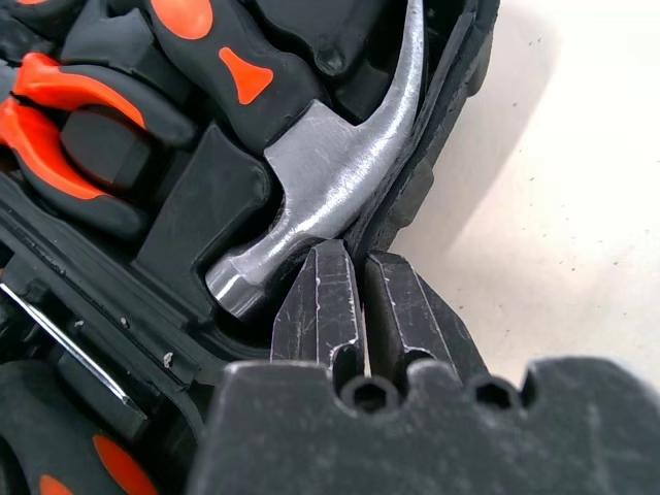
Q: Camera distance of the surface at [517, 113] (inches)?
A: The z-distance from the camera to the surface at [517, 113] is 5.4 in.
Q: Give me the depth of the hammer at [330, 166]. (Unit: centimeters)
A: The hammer at [330, 166] sits 10.7 cm from the camera.
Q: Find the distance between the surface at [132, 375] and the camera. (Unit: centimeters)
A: Looking through the camera, the surface at [132, 375] is about 13.4 cm away.
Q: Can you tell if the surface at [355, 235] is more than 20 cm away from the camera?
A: no
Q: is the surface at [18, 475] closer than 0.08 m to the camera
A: no
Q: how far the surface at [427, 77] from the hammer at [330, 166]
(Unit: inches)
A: The surface at [427, 77] and the hammer at [330, 166] are 1.3 in apart.
